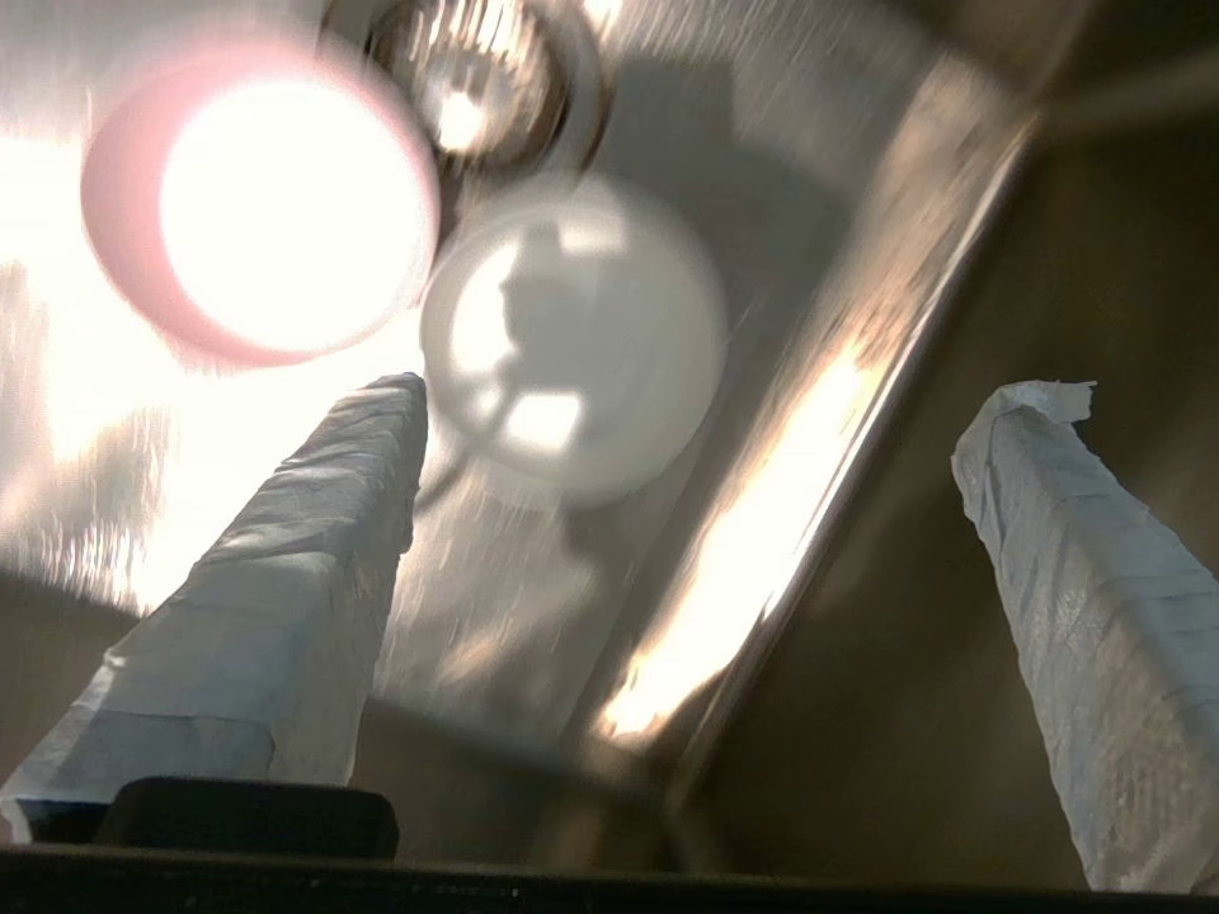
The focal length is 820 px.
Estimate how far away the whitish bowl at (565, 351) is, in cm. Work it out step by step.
Physical span ≈ 13.7 cm
Opposite edges: (490, 455), (667, 212)
Apparent span = √((667 - 490)² + (455 - 212)²) = 301 px
Depth = focal length · physical span / apparent span = 820 · 13.7 / 301 = 37.3 cm
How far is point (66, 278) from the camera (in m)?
0.33
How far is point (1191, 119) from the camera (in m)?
0.29
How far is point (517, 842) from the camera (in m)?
0.36
